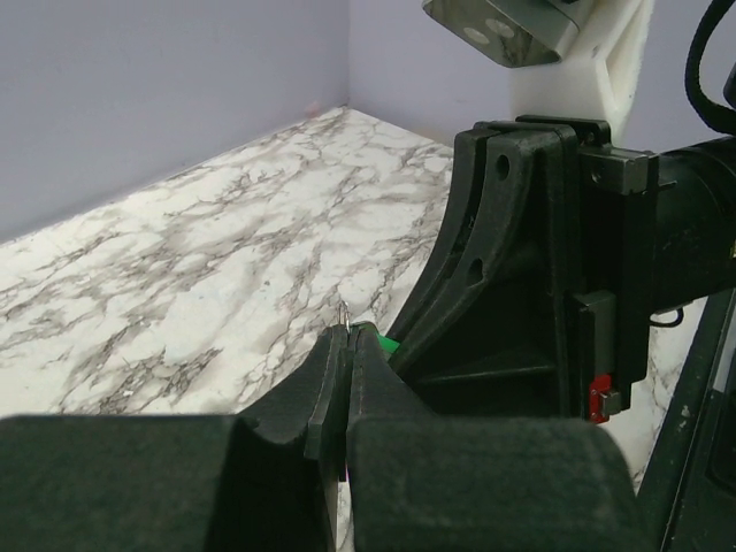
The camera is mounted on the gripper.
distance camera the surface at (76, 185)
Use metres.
0.602 metres
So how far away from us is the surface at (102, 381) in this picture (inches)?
16.6 inches
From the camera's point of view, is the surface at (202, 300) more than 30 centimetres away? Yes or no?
yes
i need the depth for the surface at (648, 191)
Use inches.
4.7 inches
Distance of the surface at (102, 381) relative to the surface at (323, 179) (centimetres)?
42.0 centimetres
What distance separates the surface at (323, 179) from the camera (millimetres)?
706 millimetres
